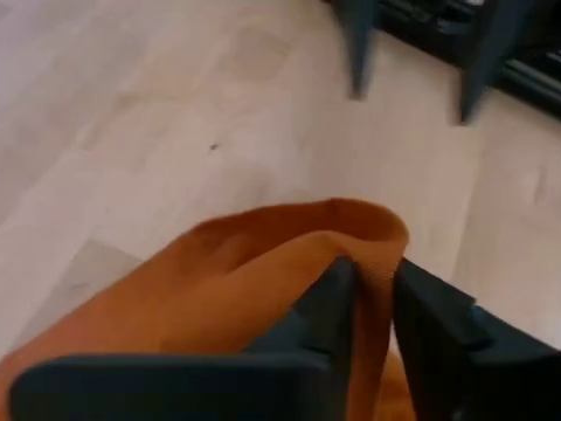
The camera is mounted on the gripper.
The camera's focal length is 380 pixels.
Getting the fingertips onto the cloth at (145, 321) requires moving 112 millimeters to the left, 68 millimeters down and 73 millimeters forward.
